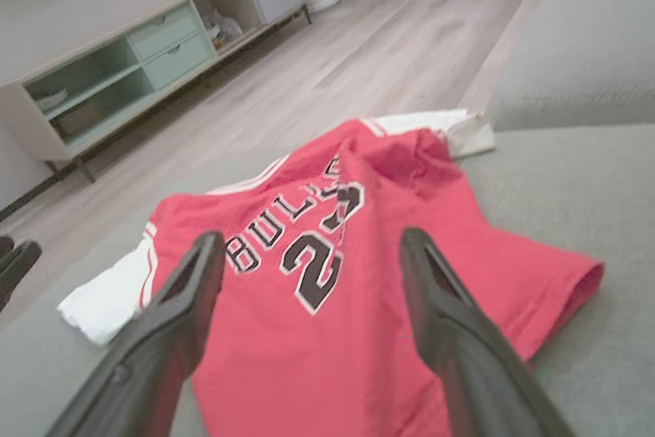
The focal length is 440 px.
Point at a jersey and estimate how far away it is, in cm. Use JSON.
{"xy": [318, 391], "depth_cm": 22.1}
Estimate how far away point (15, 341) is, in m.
0.446
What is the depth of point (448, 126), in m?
0.405
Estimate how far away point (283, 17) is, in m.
2.774
